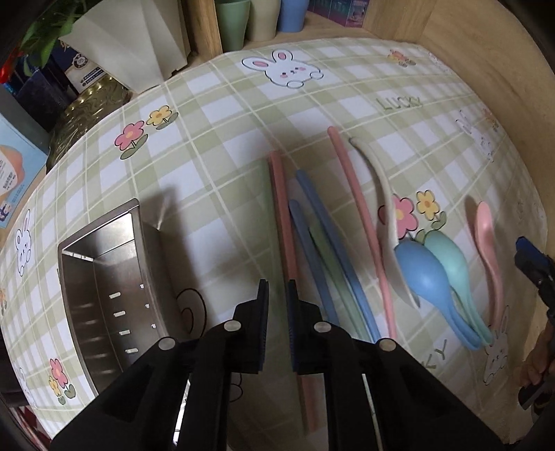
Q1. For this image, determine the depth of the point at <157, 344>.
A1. 6.3 cm.

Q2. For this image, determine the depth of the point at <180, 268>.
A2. 14.4 cm.

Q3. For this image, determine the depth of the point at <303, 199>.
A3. 16.0 cm.

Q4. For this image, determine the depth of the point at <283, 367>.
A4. 12.6 cm.

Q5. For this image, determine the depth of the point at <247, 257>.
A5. 14.7 cm.

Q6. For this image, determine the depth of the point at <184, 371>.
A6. 6.2 cm.

